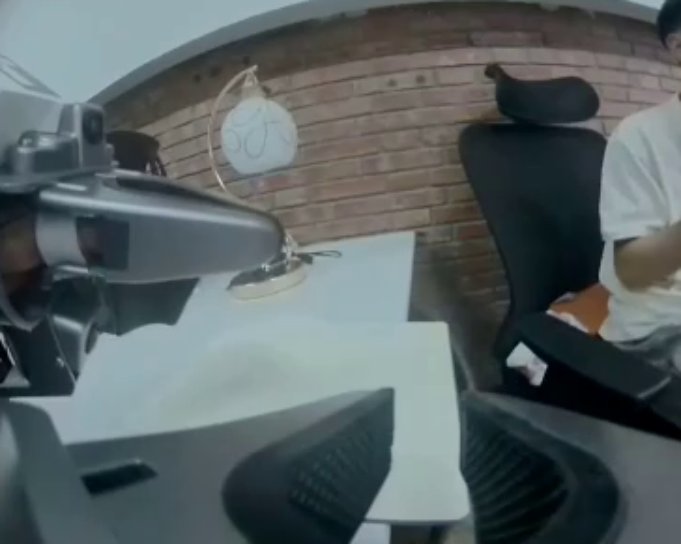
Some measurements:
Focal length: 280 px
whats closer to the camera the surface at column 382, row 73 or the surface at column 569, row 343
(A) the surface at column 569, row 343
(B) the surface at column 382, row 73
(A)
distance from camera to the surface at column 507, row 64?
(A) 401 millimetres
(B) 603 millimetres
(B)
Can you tell how far the surface at column 571, row 94 is from the camera?
(A) 475 millimetres
(B) 996 millimetres
(A)
Of the surface at column 451, row 215 and the surface at column 631, row 212, which lies nearer to the camera?
(A) the surface at column 631, row 212
(B) the surface at column 451, row 215
(A)
